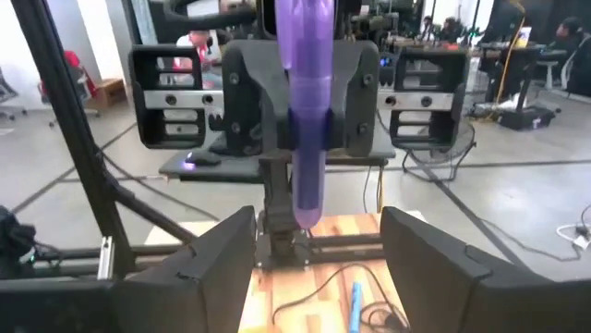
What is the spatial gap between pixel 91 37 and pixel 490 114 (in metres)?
6.33

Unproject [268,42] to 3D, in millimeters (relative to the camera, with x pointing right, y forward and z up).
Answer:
(-12, 143, 61)

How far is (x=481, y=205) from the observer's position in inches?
95.50

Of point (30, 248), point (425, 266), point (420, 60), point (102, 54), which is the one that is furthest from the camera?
point (102, 54)

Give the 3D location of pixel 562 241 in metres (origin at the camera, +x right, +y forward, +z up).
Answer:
(1.845, 2.017, -0.493)

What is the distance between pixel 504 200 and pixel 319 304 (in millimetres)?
2553

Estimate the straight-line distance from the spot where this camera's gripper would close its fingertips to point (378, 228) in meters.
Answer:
0.74

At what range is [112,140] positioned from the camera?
3.90 m

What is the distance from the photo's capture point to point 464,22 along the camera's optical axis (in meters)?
4.86

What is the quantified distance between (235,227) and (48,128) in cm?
556.4

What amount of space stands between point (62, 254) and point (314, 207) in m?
0.85

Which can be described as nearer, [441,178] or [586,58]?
[441,178]

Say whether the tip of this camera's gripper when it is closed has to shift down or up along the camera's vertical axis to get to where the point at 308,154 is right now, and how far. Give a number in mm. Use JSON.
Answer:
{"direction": "up", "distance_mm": 23}

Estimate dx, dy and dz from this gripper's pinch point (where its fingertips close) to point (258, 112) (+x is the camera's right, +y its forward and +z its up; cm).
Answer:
(-2.8, 4.4, 4.8)

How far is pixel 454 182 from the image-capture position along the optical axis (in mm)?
2776

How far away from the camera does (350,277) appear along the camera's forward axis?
660mm

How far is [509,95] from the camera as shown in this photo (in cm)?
423.4

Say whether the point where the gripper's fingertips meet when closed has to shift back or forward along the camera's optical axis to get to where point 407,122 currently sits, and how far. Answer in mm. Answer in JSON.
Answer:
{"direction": "forward", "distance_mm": 72}

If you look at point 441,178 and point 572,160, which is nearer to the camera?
point 441,178

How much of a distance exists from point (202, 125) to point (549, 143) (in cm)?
453.5

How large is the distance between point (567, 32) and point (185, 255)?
215.95 inches

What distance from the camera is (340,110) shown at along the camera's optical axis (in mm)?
95

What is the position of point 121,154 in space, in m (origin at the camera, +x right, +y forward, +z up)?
(-2.028, 3.527, 0.172)

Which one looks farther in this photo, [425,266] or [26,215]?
[26,215]

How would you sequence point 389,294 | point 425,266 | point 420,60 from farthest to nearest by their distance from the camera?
point 389,294
point 420,60
point 425,266

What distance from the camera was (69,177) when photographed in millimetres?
2946

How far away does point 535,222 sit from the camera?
86.94 inches
